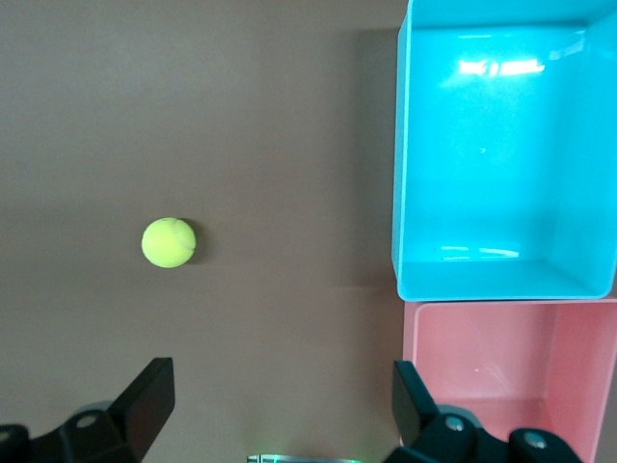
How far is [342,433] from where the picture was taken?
2.009 ft

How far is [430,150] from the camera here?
485mm

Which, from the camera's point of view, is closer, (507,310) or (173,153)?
(173,153)

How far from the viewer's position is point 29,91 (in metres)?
0.479

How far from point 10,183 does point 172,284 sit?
0.852ft

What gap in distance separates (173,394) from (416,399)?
10.0 cm

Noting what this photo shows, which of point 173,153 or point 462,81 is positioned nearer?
point 462,81

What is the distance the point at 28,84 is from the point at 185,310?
36.4 centimetres

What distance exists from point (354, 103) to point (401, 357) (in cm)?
37.6

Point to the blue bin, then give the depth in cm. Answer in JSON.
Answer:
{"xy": [401, 144], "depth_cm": 40.6}

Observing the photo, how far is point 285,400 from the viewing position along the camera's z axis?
0.598 m

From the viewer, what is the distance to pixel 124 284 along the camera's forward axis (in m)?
0.551

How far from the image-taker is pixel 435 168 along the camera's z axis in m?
0.491

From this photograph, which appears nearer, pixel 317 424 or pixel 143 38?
pixel 143 38

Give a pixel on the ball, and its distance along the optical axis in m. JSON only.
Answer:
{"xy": [169, 241], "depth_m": 0.482}

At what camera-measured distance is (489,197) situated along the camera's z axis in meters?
0.499

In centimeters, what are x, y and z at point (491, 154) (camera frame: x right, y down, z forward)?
(23.5, -10.2, 48.3)

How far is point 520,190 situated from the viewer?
1.623ft

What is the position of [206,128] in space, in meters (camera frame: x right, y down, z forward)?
(-0.136, -0.136, 0.485)
